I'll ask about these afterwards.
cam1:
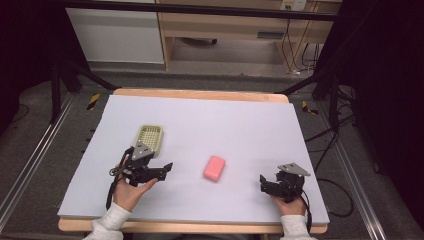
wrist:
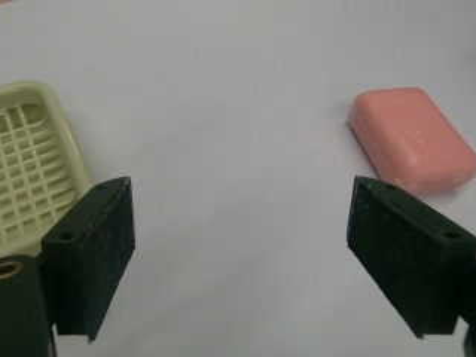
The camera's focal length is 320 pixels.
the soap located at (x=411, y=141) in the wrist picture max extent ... 8.3 centimeters
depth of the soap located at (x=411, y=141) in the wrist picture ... 19.9 centimeters
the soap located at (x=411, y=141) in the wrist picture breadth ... 5.8 centimeters
